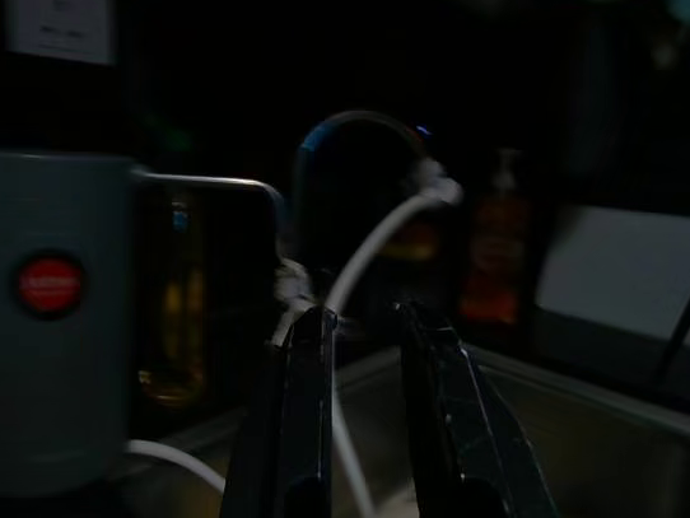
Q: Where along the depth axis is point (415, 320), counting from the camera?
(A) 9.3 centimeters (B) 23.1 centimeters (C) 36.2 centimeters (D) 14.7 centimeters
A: A
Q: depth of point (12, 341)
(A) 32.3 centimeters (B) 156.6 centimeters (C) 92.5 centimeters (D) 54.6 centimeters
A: A
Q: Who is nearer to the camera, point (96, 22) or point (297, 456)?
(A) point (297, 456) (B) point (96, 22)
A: A
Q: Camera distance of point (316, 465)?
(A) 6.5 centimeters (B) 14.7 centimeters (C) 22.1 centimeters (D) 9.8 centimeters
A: A
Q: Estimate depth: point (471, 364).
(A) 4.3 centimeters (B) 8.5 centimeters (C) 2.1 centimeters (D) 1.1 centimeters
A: B
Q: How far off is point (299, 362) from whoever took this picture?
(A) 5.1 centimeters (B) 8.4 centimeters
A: B
